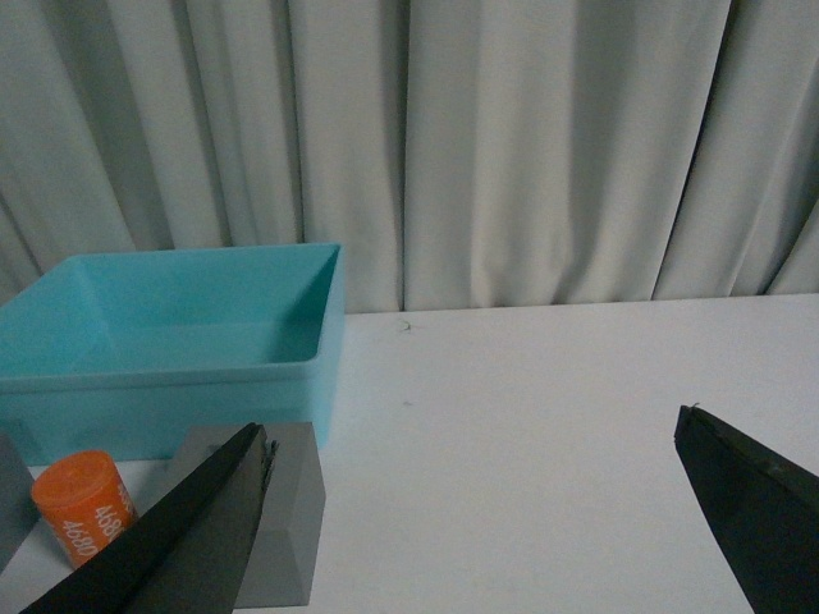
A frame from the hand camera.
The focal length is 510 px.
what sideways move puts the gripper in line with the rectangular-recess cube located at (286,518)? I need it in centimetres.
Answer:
Approximately 8.1 centimetres left.
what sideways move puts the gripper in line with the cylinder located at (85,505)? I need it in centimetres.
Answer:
Approximately 21.4 centimetres left.
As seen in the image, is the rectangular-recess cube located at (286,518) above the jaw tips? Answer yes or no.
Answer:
No.
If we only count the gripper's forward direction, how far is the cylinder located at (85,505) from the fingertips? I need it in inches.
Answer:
5.4 inches from the fingertips.
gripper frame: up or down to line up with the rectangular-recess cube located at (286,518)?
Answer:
It's down.
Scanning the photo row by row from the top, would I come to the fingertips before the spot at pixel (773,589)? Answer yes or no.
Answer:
Yes.
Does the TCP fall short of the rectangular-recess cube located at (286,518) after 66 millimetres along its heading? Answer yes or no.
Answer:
yes
